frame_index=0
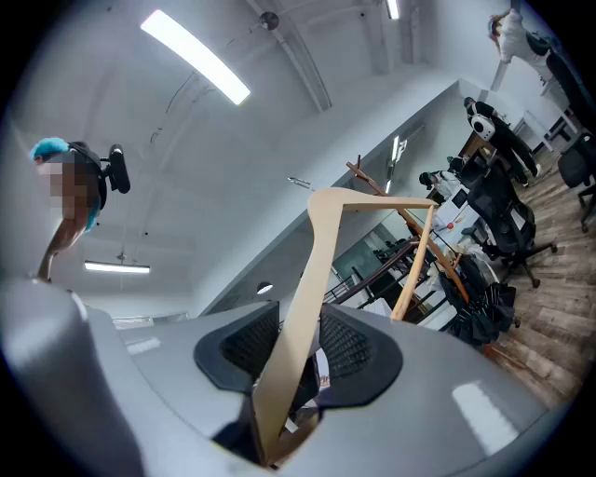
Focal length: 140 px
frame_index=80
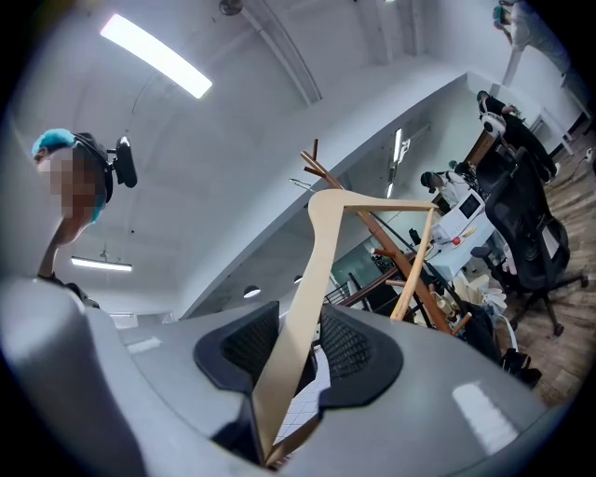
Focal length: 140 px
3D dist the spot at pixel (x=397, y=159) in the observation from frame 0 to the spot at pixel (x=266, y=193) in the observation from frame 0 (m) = 4.01
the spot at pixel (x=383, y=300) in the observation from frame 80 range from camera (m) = 5.05
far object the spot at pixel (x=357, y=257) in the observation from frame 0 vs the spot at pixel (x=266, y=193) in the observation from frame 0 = spot at pixel (x=357, y=257) in the observation from frame 0
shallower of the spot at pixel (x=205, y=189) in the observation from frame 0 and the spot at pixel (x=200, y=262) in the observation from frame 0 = spot at pixel (x=205, y=189) in the observation from frame 0
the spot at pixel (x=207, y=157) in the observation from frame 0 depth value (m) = 1.83
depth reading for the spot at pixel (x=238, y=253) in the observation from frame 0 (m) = 2.33
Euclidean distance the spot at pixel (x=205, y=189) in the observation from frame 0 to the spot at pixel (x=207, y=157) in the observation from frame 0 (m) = 0.61
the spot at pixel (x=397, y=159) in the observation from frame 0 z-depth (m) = 3.48
